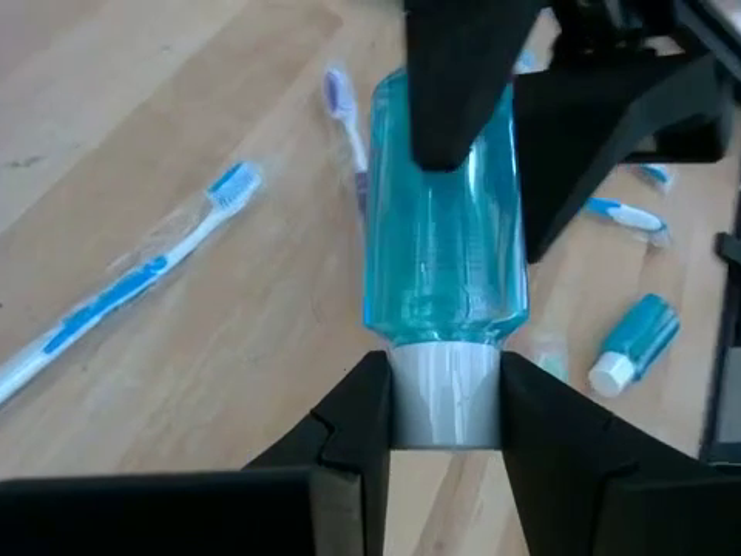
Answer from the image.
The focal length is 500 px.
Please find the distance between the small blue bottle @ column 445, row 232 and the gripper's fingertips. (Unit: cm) Approximately 3 cm
